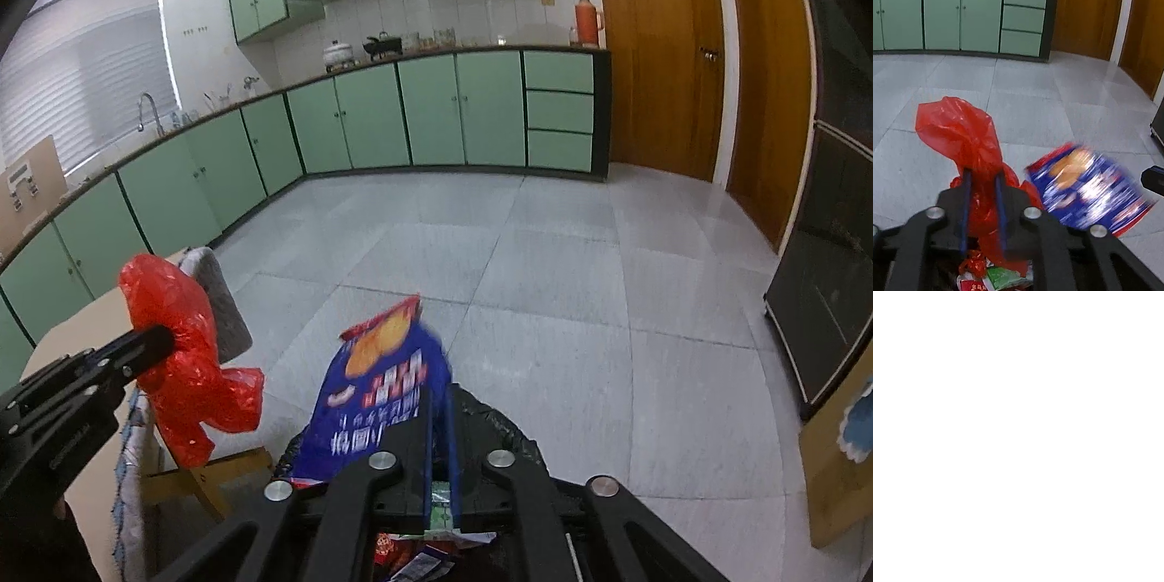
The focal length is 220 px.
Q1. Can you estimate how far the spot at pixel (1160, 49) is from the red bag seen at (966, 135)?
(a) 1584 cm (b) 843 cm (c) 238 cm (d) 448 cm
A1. (c)

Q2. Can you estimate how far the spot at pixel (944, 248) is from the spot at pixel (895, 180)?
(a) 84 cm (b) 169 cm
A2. (a)

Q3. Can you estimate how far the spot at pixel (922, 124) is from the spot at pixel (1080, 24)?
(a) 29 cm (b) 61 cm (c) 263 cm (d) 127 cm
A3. (c)

